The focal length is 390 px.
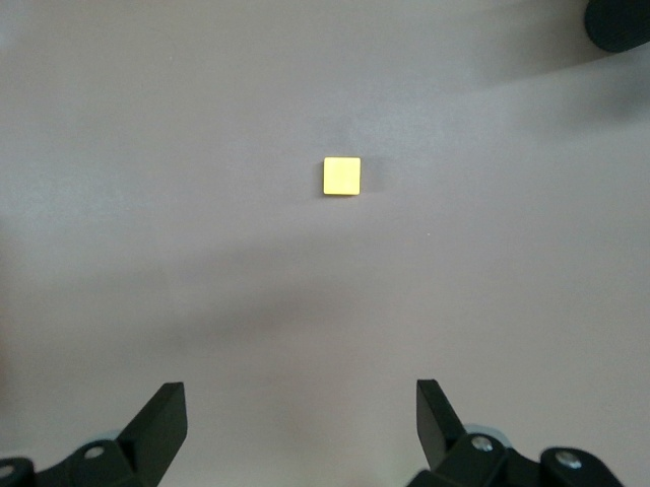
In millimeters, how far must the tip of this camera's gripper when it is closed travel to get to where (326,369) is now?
485

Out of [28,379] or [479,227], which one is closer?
[479,227]

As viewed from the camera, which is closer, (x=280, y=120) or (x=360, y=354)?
(x=280, y=120)

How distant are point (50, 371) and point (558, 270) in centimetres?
82.5

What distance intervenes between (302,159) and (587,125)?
1.370ft

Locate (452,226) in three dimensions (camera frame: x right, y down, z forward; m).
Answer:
(0.188, -0.028, 0.590)

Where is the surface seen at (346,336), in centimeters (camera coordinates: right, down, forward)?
(3.0, 14.4, 61.9)

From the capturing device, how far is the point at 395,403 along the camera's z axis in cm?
63.4

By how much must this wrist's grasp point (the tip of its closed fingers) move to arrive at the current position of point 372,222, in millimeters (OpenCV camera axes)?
(78, -93, 428)

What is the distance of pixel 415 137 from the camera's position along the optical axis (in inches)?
22.52

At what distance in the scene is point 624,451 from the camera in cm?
63.9

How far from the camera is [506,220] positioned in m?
0.587

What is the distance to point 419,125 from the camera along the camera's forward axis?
57.0 centimetres

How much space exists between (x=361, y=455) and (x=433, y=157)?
1.619ft

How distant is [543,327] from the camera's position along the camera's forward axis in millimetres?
611

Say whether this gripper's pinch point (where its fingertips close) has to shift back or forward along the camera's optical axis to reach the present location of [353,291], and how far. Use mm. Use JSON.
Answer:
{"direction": "forward", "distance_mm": 444}

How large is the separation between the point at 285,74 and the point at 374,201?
8.78 inches

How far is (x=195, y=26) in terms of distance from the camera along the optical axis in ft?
1.820

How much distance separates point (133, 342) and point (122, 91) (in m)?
0.386

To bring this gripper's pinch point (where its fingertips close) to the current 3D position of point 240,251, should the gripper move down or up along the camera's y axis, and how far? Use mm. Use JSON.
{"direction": "up", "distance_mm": 51}

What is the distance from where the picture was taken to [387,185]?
0.584m

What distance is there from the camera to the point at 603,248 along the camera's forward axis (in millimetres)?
590

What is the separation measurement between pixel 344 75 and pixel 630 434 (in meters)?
0.727

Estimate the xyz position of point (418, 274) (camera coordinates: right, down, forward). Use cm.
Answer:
(14.0, 4.5, 60.2)
